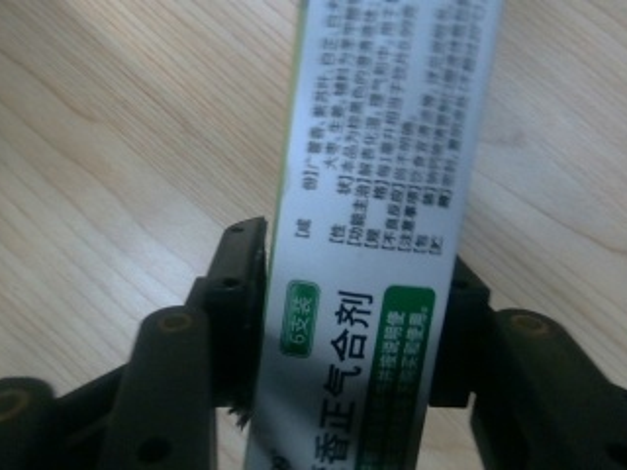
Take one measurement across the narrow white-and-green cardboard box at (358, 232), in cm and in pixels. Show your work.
Actual span ≈ 3.0 cm
Endpoints: (277, 223), (456, 244)
Span in pixels = √((456 − 277)² + (244 − 223)²) = 180 px
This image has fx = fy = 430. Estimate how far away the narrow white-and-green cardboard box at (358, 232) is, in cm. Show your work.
Distance from the camera = focal length × actual span / span in pixels = 430 × 3.0 / 180 = 7.2 cm
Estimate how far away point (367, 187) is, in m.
0.070
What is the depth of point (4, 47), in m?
0.147
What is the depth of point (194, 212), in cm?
15.5
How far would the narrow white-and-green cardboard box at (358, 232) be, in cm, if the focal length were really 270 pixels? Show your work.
Distance from the camera = focal length × actual span / span in pixels = 270 × 3.0 / 180 = 4.5 cm
